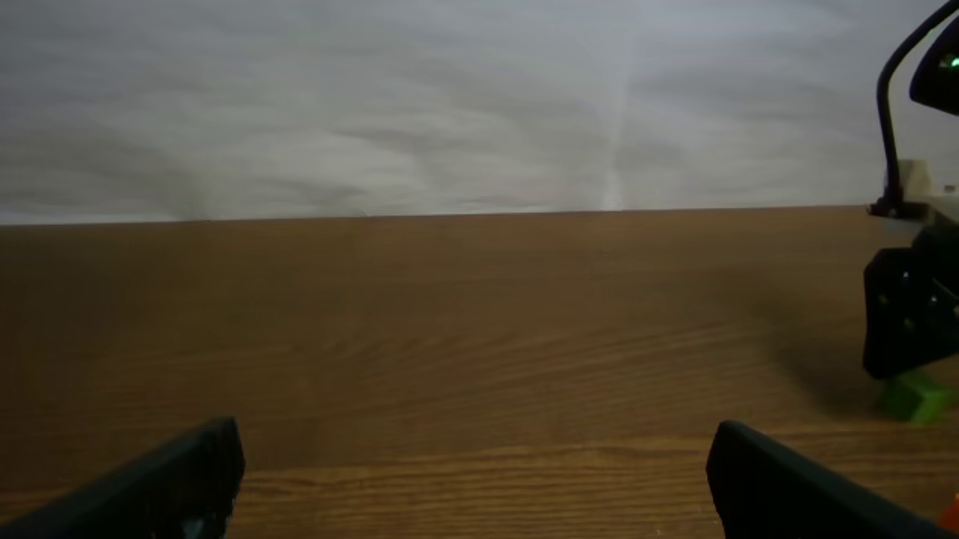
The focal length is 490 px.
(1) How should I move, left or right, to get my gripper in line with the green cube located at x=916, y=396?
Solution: right
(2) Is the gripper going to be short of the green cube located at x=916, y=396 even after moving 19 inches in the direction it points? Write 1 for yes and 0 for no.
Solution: 0
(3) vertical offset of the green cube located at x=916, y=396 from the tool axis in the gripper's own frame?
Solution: 6.0 inches down
